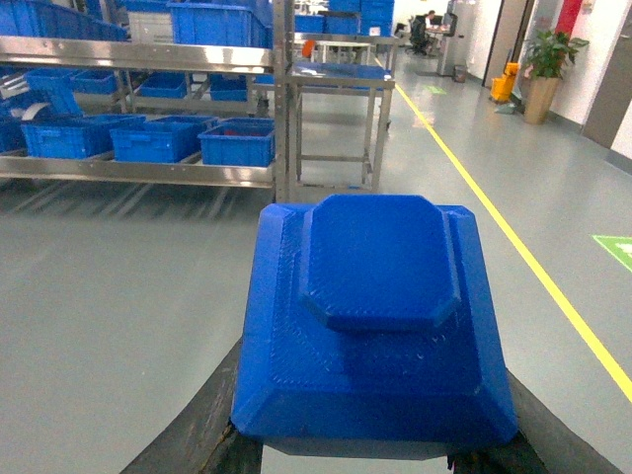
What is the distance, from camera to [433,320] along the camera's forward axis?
0.058 m

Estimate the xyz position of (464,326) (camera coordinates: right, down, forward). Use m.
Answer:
(0.024, 0.014, 0.068)

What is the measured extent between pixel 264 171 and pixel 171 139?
48.8 centimetres

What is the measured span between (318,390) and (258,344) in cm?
1.3

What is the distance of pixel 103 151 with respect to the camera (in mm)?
2196

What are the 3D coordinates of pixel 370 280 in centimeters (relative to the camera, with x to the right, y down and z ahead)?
(0.7, 0.5, 6.2)

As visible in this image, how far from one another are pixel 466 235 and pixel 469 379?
28 millimetres

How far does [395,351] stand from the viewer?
6.5 cm

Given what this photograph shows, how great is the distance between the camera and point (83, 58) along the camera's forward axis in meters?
1.731

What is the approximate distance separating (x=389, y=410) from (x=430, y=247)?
27 mm

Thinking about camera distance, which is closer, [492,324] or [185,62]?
[492,324]

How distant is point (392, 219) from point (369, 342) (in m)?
0.021

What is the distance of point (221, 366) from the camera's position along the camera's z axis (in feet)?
0.241

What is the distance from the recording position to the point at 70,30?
189.3 centimetres

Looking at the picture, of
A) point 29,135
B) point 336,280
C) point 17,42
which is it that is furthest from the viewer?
point 29,135

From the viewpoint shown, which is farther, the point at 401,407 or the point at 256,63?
the point at 256,63

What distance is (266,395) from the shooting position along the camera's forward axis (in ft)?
0.206

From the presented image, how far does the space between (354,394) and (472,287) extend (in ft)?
0.094

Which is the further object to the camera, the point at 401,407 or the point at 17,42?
the point at 17,42

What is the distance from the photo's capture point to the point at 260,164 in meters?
2.025

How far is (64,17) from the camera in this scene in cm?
185.5

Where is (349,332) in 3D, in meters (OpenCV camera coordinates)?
(0.004, 0.014, 0.064)

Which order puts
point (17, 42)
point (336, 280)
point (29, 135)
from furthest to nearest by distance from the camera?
point (29, 135) → point (17, 42) → point (336, 280)
